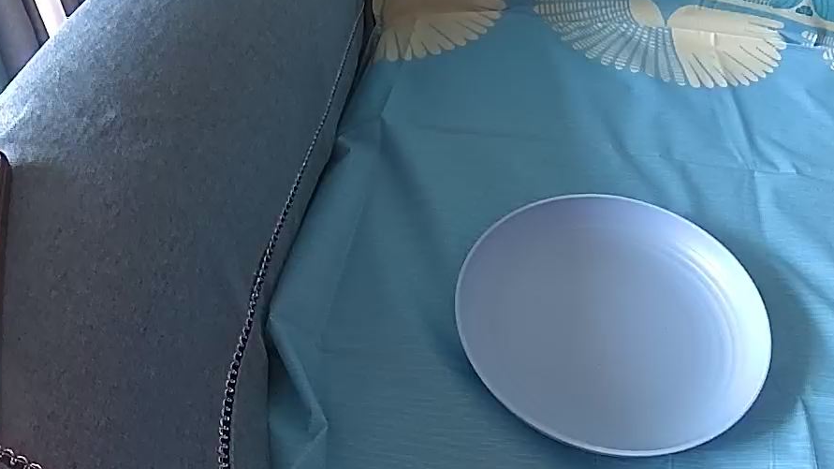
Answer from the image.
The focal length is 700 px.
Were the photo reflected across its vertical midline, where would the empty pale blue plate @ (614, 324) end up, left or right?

Left

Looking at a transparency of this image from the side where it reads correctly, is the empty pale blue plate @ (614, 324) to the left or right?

Right

